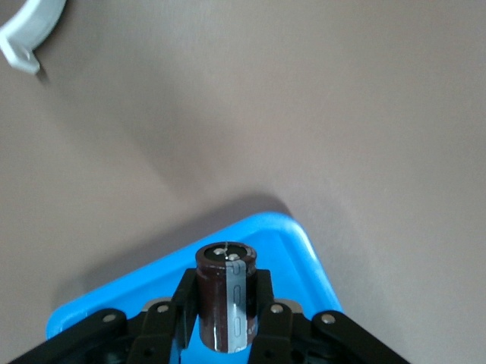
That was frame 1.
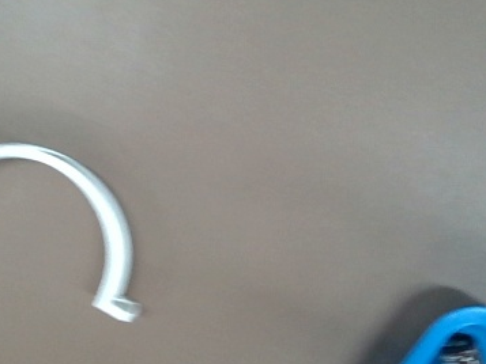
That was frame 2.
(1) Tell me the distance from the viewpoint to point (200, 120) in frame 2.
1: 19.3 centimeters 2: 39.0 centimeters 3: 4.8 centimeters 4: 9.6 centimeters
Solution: 2
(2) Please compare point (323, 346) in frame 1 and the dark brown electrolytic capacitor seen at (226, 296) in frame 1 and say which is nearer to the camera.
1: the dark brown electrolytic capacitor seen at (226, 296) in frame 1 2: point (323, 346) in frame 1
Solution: 2
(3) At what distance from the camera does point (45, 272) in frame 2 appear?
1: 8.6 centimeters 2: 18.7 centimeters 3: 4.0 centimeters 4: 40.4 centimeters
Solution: 4
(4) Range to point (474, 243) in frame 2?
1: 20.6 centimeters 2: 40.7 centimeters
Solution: 2
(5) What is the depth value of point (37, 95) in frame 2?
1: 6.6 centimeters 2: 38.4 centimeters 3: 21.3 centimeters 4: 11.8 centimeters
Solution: 2
